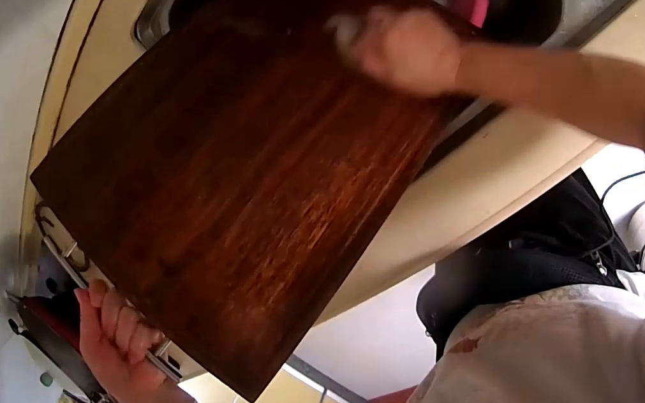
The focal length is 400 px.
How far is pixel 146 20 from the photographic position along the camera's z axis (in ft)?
1.37

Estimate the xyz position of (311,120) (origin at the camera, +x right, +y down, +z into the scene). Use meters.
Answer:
(-0.010, -0.073, 0.352)

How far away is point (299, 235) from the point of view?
32.0 cm

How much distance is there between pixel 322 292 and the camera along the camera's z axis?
31.2 cm

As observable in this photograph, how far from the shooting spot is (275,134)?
1.135ft

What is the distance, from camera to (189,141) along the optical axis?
34.0 cm

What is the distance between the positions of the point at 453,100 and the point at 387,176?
11.3 centimetres

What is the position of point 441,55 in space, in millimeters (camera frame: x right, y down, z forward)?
(103, -126, 314)

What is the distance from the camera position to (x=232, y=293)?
0.30 metres

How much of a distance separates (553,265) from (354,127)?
0.837 ft

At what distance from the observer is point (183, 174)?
330mm

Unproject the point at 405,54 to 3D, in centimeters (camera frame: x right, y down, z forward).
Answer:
(7.1, -12.6, 31.8)

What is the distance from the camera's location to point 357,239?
1.069 ft

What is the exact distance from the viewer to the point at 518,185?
374 millimetres
